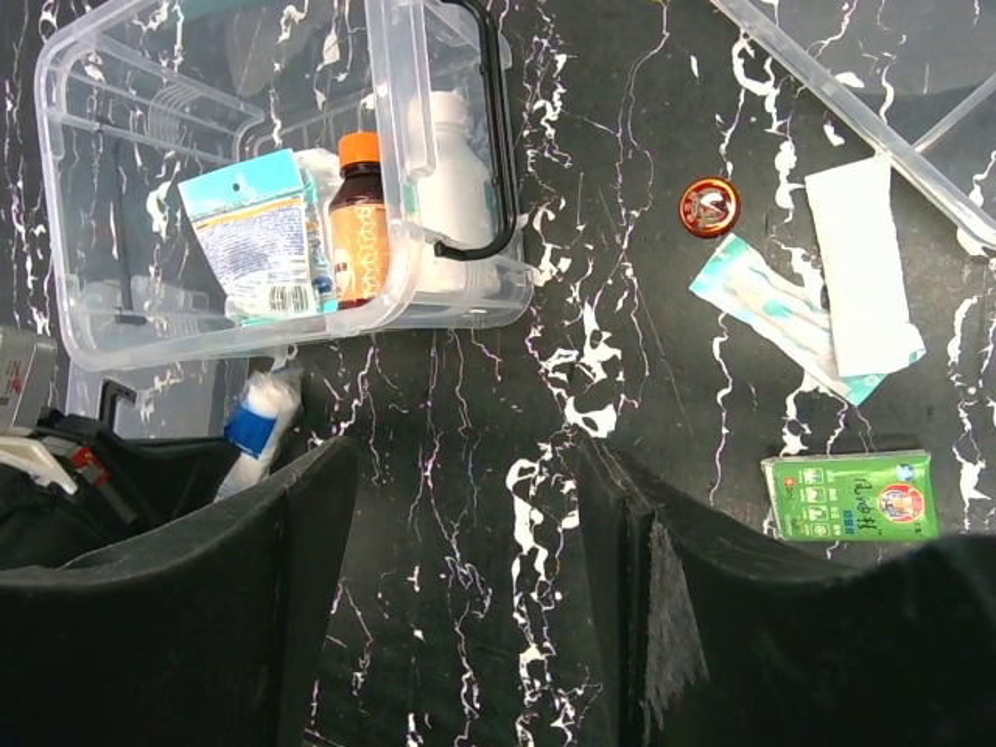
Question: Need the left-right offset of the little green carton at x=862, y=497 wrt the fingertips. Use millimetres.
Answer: 152 millimetres to the right.

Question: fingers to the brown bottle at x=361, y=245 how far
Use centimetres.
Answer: About 19.6 centimetres.

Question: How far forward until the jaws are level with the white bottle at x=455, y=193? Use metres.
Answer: About 0.168 metres.

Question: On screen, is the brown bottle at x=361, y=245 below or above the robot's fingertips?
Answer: Above.

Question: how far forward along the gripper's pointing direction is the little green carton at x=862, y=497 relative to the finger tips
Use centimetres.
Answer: About 3.1 centimetres.

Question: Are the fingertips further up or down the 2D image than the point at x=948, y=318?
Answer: Down.

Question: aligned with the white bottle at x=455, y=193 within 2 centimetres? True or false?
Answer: False.

